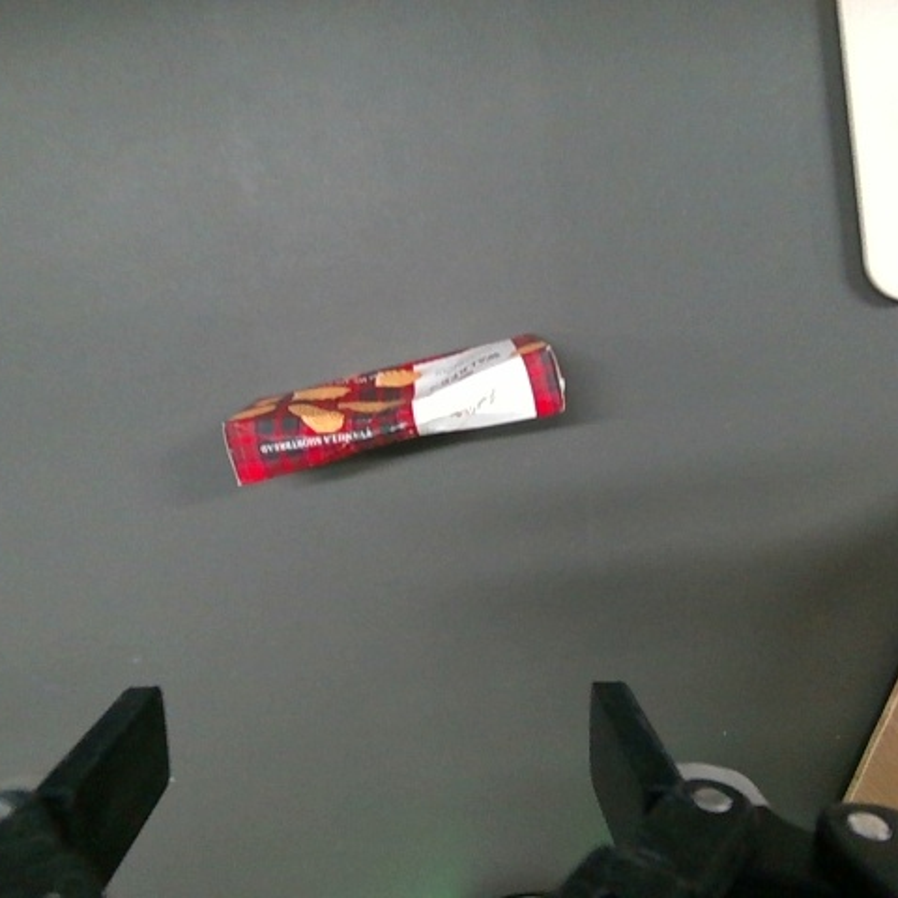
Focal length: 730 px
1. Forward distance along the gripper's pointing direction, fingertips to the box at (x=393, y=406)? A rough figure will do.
Approximately 30 cm.
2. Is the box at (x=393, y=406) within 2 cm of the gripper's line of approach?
No.
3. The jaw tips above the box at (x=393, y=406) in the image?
No.
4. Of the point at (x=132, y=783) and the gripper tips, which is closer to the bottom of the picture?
The point at (x=132, y=783).
